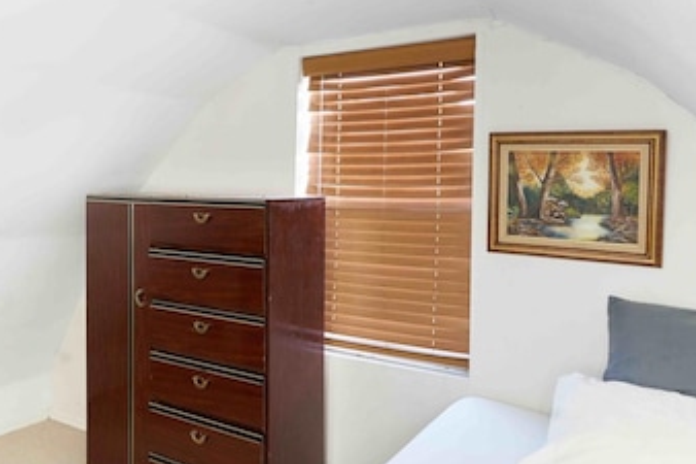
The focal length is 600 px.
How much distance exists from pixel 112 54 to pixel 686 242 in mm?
1945

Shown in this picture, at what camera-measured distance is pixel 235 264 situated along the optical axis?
7.01 ft

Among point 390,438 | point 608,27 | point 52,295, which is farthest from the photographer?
point 52,295

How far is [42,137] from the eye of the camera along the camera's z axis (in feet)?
7.08

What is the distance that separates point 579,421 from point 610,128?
36.4 inches

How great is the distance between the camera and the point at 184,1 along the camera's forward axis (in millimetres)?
1823

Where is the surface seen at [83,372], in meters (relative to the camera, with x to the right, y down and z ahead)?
(-1.49, 0.79, 3.24)

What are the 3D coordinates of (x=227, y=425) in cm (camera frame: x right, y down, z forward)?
(-45, 71, 221)

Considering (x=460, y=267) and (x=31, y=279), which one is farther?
(x=31, y=279)

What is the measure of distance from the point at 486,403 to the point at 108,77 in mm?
1789

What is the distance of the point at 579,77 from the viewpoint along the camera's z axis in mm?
2067

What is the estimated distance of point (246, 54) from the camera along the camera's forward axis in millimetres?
2443

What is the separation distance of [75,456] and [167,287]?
50.7 inches

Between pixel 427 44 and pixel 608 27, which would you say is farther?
pixel 427 44

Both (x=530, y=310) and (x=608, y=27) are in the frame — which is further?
(x=530, y=310)

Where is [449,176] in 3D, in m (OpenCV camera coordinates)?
(0.37, -0.22, 2.33)

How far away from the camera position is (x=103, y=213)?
248 cm

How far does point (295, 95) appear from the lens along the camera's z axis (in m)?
2.51

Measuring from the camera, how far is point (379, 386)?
2441mm

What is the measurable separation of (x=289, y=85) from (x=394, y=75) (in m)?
0.45

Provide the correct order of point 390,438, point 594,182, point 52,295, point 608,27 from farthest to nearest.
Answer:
point 52,295
point 390,438
point 594,182
point 608,27

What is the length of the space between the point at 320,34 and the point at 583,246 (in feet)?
4.03

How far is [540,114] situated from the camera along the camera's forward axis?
6.99 ft
